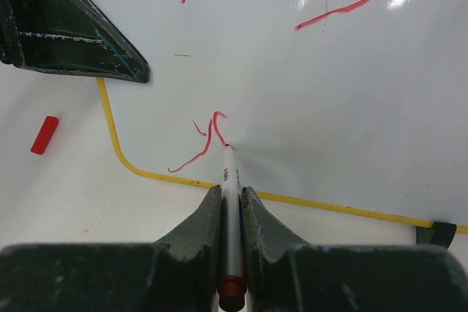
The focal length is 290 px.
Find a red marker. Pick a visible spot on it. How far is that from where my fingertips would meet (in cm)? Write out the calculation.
Where the fingertips would meet: at (232, 191), depth ≈ 15.0 cm
Red marker: at (51, 121), depth ≈ 31.1 cm
Forward = object depth - fingertip depth = 31.1 - 15.0 = 16.1 cm
Right of the fingertips ≈ -20.1 cm
Down from the fingertips ≈ -5.8 cm
Distance = sqrt(forward^2 + right^2 + down^2) = sqrt(16.1^2 + (-20.1)^2 + (-5.8)^2) = 26.4 cm
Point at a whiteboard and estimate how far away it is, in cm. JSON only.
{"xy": [366, 99], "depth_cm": 17.7}
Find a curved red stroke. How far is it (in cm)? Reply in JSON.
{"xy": [172, 171], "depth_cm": 25.0}
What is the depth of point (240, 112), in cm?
20.4
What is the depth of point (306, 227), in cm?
23.8
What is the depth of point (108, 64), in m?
0.201
